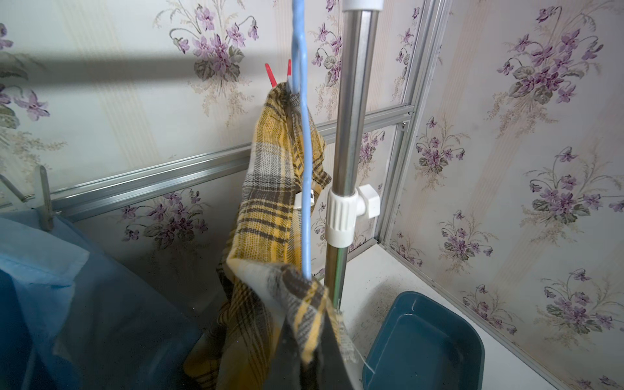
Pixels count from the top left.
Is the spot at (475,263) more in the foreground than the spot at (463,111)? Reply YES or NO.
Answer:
NO.
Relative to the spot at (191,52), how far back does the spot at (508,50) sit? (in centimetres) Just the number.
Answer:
11.5
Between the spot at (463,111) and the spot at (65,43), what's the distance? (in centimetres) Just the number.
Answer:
63.3
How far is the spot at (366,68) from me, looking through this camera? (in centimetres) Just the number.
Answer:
13.4
